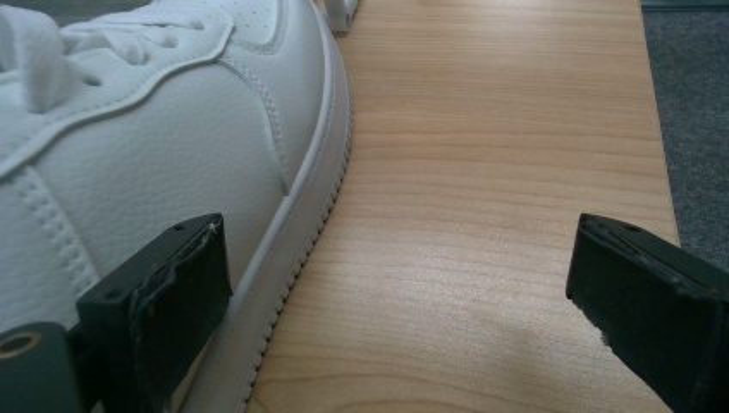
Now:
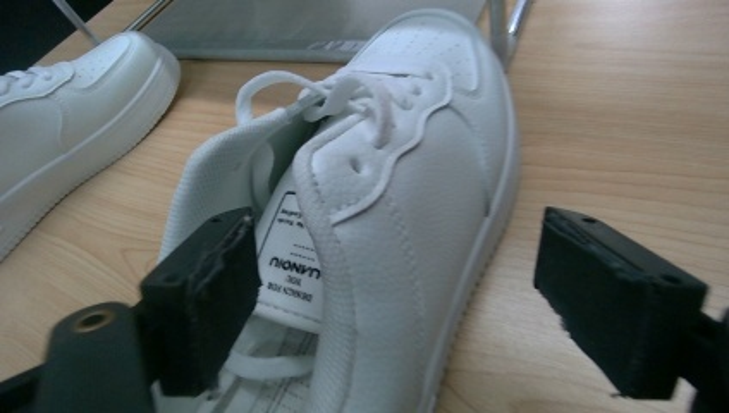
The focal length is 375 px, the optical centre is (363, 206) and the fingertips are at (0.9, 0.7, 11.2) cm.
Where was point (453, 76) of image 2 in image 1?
[235, 27]
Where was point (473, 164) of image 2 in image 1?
[253, 133]
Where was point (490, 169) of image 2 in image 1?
[283, 138]
